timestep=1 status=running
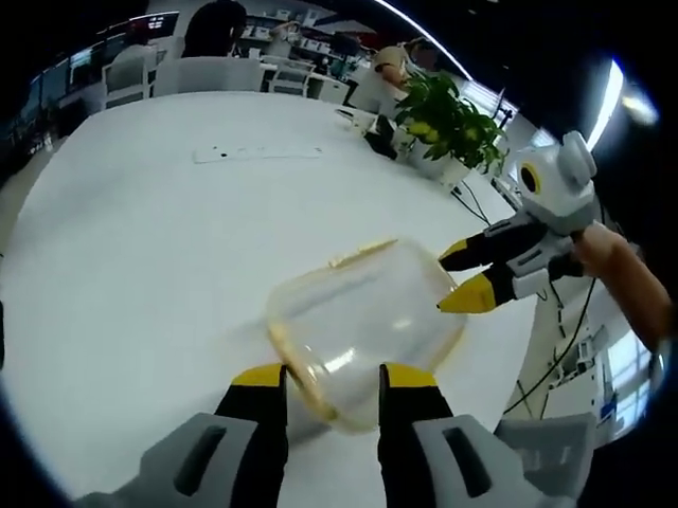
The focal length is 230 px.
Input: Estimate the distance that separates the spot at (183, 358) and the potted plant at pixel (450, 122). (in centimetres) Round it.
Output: 71
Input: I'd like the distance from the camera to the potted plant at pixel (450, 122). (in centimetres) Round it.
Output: 47
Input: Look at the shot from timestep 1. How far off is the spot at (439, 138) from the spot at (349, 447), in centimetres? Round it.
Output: 66
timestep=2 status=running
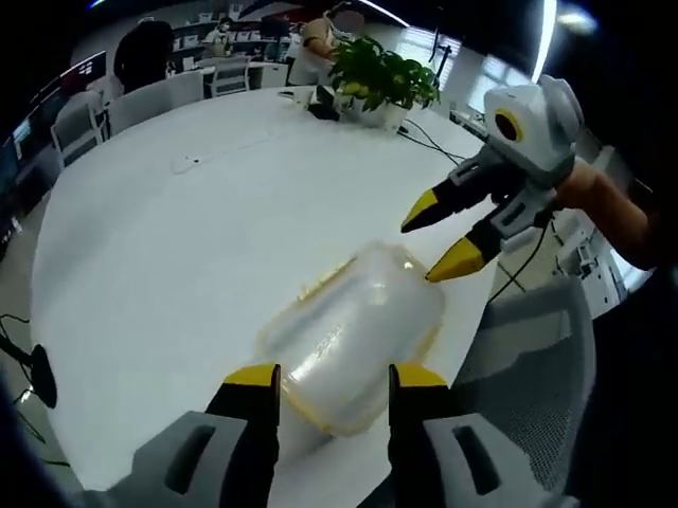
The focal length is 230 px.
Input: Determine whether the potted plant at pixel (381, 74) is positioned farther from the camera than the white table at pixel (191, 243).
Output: yes
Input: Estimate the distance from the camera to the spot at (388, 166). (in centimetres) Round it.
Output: 49
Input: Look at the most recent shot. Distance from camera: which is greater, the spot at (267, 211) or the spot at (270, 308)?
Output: spot at (267, 211)
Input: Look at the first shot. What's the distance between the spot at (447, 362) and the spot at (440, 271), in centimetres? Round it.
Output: 12
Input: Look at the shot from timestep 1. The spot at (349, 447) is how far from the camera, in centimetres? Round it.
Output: 14
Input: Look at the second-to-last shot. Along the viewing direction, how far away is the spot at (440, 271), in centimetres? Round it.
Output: 22
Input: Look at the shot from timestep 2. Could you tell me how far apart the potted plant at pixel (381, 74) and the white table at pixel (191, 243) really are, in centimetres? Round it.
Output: 68
